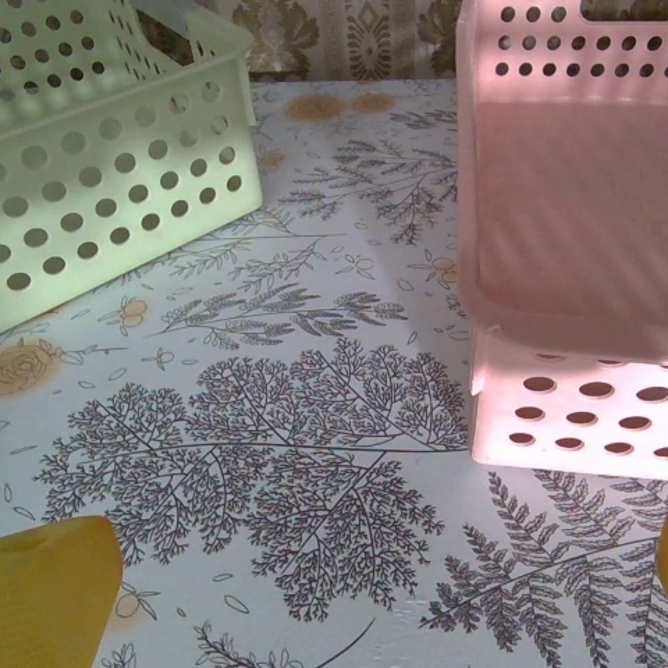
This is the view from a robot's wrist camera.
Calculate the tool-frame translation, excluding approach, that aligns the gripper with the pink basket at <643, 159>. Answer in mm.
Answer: 146 mm to the right, then 33 mm up
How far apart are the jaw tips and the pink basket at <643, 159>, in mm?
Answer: roughly 285 mm
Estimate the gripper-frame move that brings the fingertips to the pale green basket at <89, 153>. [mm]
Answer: 116 mm to the left, then 46 mm up, then 155 mm forward
